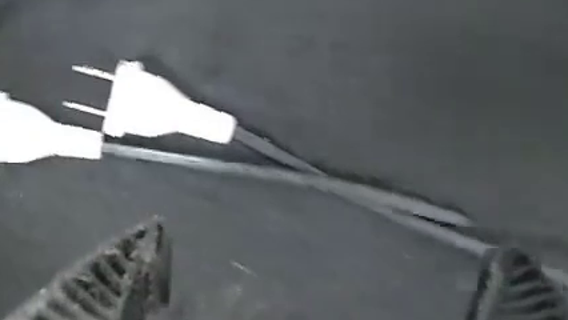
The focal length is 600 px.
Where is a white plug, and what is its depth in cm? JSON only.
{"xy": [18, 135], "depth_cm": 21.2}
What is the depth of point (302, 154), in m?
0.209
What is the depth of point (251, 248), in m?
0.222
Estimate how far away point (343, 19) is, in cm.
19.5
